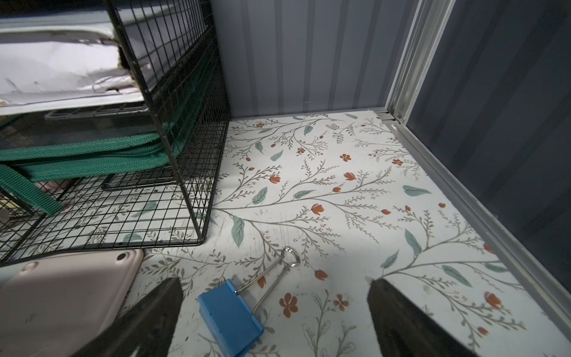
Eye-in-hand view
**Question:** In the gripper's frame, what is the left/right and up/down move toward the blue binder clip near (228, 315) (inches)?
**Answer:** left: 1.6 in, down: 3.1 in

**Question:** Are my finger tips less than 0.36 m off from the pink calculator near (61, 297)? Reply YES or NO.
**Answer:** YES

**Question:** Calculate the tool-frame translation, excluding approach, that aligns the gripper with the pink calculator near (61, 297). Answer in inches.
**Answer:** left: 7.5 in, down: 3.2 in

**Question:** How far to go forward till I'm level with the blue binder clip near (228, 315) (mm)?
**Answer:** about 33 mm

